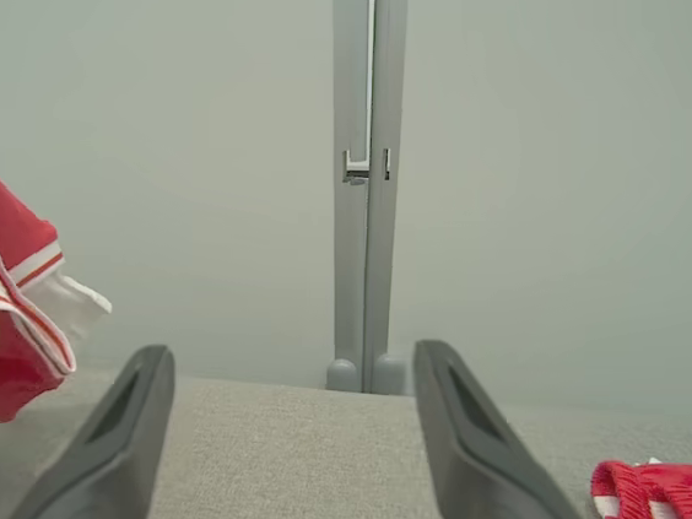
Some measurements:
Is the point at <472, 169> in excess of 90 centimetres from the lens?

Nope

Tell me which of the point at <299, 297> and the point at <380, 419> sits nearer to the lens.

The point at <380, 419>

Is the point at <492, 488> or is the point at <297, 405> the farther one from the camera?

The point at <297, 405>

